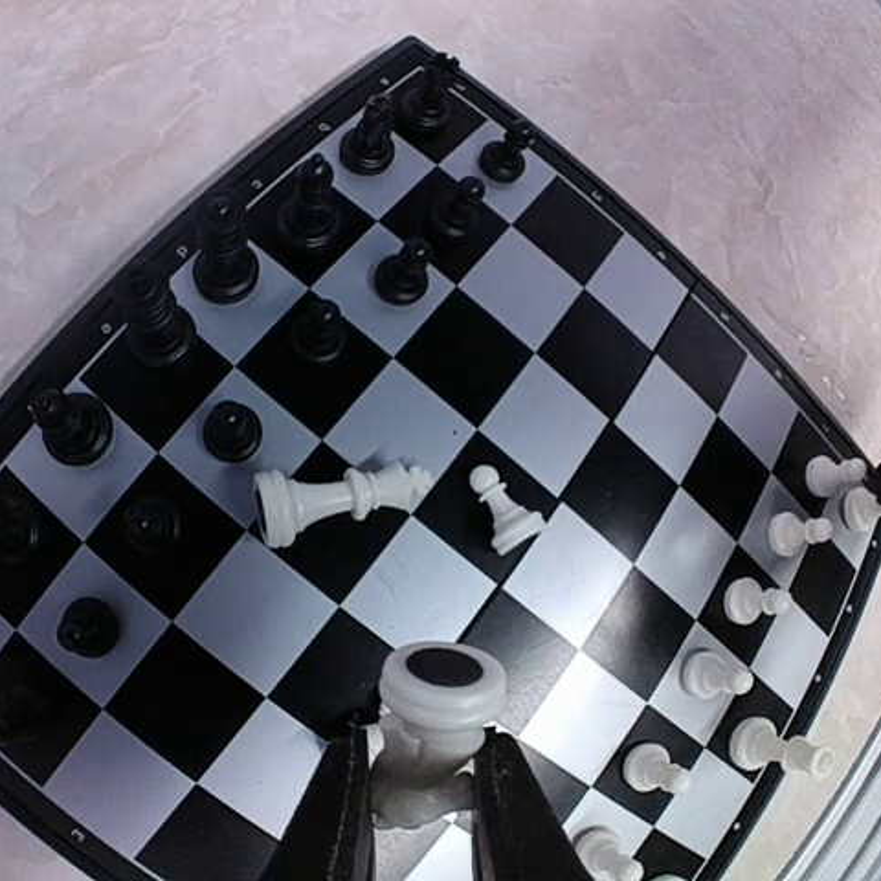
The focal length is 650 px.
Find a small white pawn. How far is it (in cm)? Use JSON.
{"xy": [516, 524], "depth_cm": 16.7}
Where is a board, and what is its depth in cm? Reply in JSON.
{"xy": [566, 356], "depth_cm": 19.8}
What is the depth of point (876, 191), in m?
0.294
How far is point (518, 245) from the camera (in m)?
0.202
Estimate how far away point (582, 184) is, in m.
0.214
